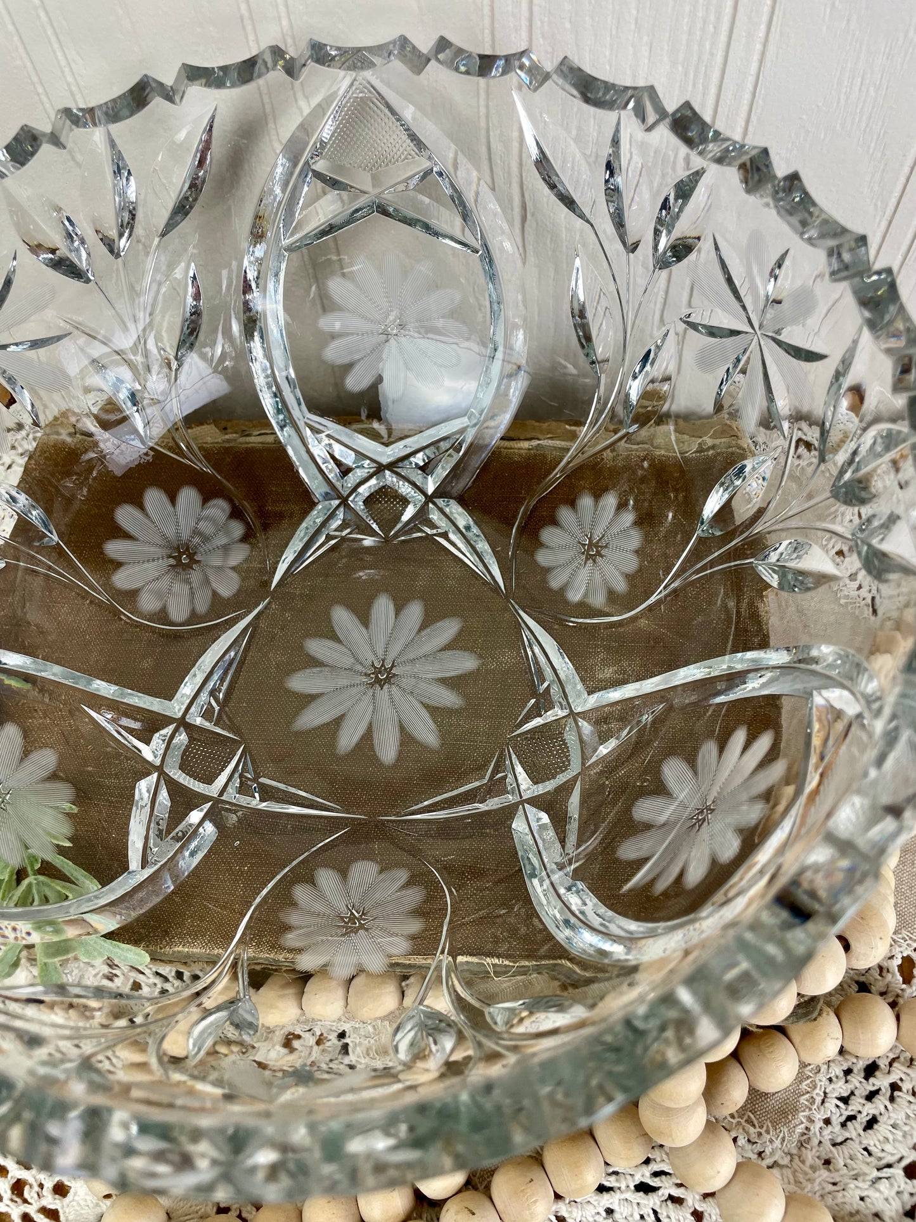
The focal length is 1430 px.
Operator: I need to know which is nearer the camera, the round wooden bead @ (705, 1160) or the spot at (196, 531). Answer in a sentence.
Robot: Between the spot at (196, 531) and the round wooden bead @ (705, 1160), the nearer to the camera turns out to be the round wooden bead @ (705, 1160).
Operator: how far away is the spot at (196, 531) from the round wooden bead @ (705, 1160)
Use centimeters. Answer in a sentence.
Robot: Taking depth into account, the round wooden bead @ (705, 1160) and the spot at (196, 531) are 22 cm apart.
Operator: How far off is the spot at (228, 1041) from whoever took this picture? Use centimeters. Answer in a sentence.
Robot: The distance from the camera to the spot at (228, 1041) is 31 cm.
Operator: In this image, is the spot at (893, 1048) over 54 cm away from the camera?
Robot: no
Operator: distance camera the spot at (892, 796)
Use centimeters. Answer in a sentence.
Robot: The depth of the spot at (892, 796) is 27 cm.
